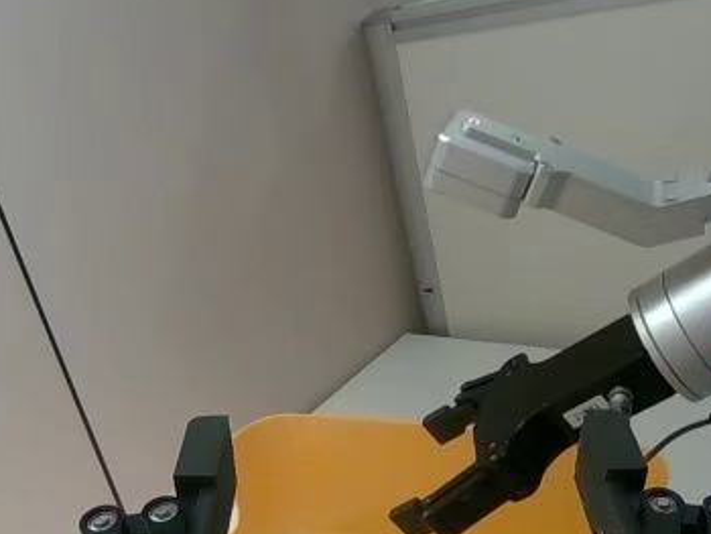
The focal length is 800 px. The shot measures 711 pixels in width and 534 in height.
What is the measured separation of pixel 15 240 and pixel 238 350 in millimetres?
235

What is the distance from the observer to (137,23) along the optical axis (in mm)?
605

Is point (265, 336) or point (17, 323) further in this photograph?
point (265, 336)

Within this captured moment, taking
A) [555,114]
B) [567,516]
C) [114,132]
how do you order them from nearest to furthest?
[567,516], [114,132], [555,114]

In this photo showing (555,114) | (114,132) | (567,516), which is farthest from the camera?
(555,114)

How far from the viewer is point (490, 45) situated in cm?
76.4

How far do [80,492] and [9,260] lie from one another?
19.0 cm

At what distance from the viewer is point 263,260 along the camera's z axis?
29.35 inches

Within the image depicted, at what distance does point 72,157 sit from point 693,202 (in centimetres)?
42.4

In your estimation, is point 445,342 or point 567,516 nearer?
point 567,516

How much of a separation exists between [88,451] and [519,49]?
20.21 inches

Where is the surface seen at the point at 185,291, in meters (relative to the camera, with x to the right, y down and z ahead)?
(-0.141, 0.021, 0.673)

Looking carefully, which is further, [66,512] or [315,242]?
[315,242]

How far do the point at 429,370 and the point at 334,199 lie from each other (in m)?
0.21

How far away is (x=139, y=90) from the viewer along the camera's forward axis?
2.010 feet

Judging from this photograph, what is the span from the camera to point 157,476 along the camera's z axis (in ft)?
2.20

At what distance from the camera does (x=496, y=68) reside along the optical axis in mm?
770

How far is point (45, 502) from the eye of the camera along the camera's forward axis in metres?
0.59

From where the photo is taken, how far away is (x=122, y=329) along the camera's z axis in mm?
635

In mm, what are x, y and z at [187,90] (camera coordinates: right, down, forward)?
(-132, -138, 651)

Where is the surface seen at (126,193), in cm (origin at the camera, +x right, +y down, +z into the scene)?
(-17.1, -5.4, 61.3)

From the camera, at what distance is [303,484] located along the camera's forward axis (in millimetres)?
557

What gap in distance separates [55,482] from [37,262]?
6.52 inches
